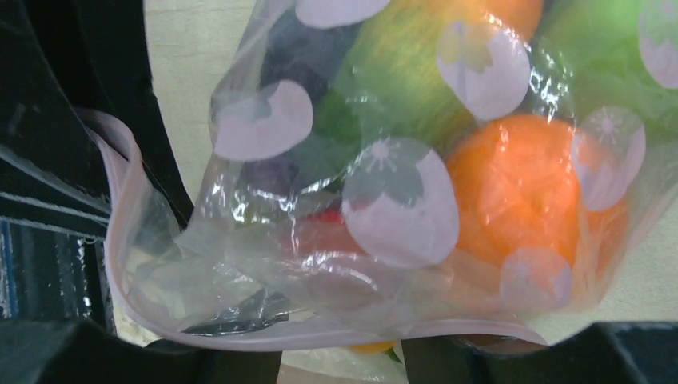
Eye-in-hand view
Along the viewing direction, how far away is the surface at (165, 113)?
A) 0.23 m
B) 0.13 m
A)
How far back from the lens is the surface at (313, 360)?
A) 0.37 m
B) 0.19 m
B)
Which lies at a shorter distance from the camera: the surface at (71, 99) or the surface at (190, 34)?
A) the surface at (71, 99)
B) the surface at (190, 34)
A)
